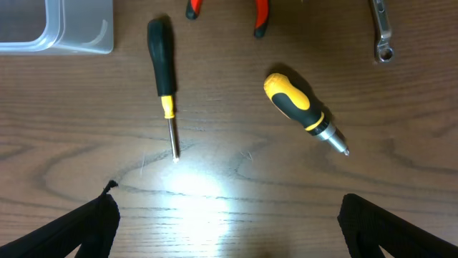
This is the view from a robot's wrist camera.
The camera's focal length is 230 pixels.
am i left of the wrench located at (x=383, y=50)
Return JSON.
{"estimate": true}
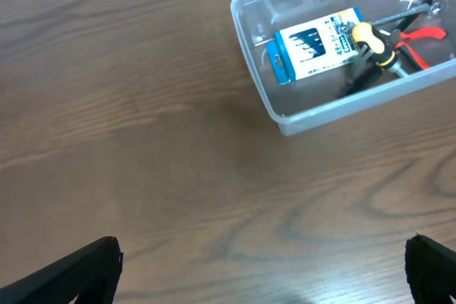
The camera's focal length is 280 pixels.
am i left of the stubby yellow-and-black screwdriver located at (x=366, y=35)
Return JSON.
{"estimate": true}
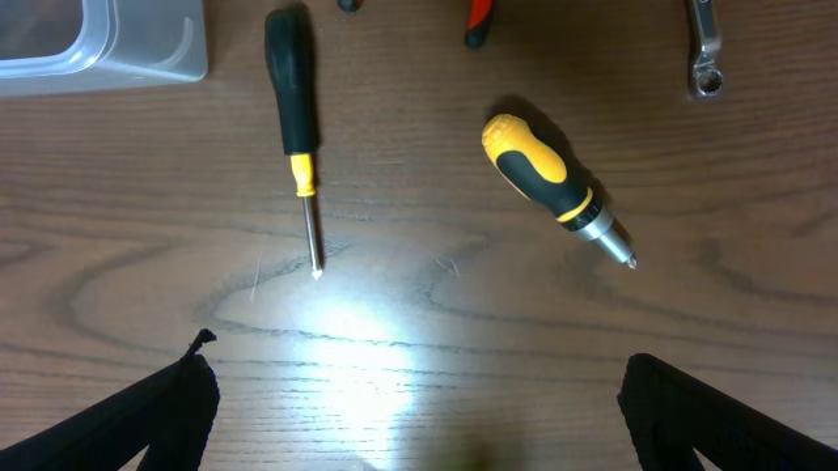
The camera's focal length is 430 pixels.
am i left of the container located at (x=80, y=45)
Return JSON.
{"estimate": false}
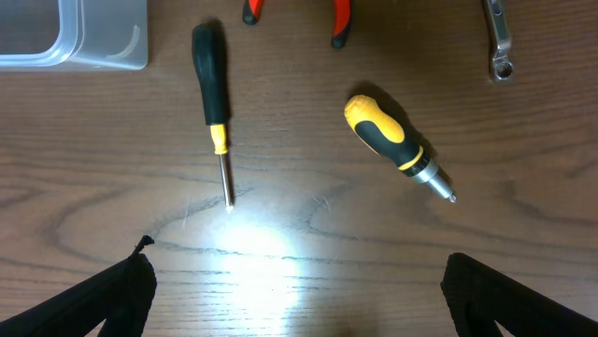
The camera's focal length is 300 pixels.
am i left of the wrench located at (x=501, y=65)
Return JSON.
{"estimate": true}
